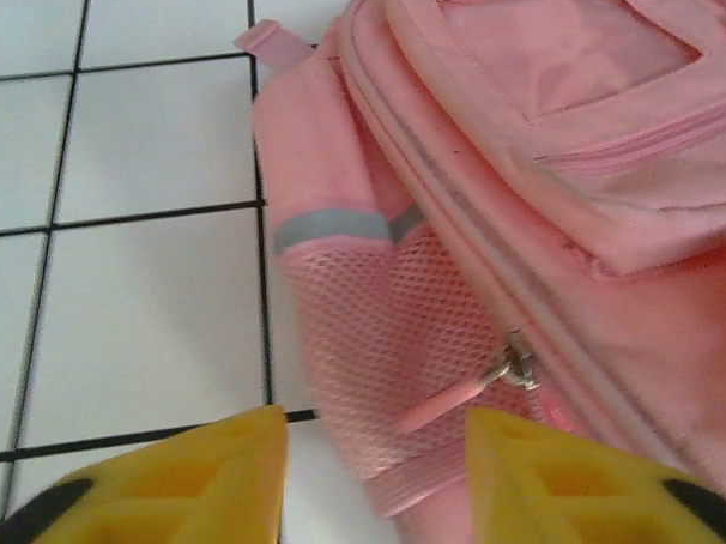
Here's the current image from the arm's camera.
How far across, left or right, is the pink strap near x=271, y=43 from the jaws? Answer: left 5.8 cm
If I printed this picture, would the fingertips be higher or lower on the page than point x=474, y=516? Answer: higher
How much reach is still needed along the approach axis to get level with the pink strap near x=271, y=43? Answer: 23.0 cm
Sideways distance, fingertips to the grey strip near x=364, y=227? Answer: left 0.3 cm
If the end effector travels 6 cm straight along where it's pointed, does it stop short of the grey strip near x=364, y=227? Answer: yep
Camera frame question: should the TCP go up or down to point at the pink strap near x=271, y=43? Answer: up
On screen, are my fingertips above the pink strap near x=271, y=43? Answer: nope
